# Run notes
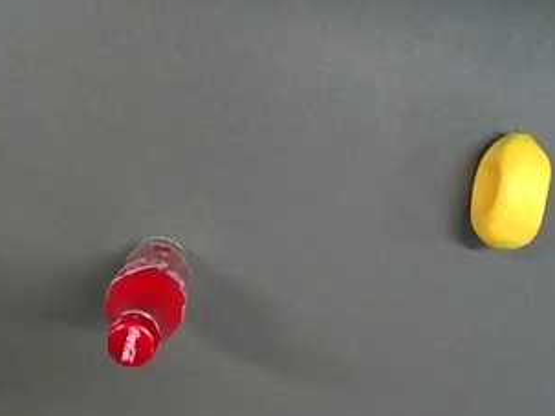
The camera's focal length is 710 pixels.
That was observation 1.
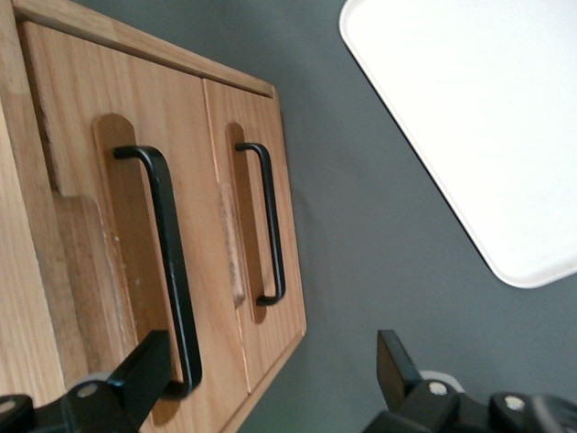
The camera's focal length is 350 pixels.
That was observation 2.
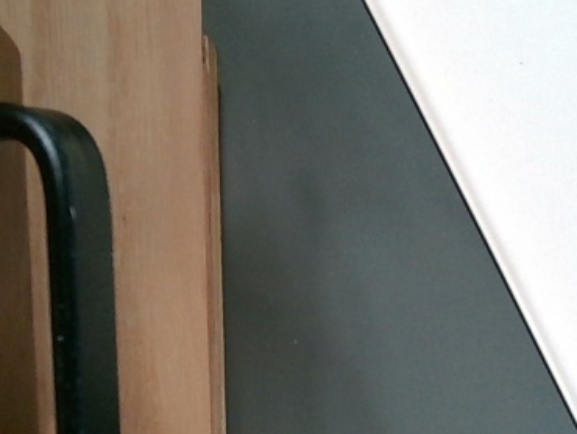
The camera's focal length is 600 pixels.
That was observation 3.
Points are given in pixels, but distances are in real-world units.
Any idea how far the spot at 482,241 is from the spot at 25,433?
27.9 cm
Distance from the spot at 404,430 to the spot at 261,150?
20.6 cm
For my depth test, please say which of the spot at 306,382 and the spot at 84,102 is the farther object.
the spot at 306,382
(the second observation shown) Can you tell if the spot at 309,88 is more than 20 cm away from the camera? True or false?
true
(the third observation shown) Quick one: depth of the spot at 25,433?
14.5 cm
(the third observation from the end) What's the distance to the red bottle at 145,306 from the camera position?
41.1 cm
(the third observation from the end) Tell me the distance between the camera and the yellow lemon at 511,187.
53.0 cm
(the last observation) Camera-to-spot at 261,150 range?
40.8 cm
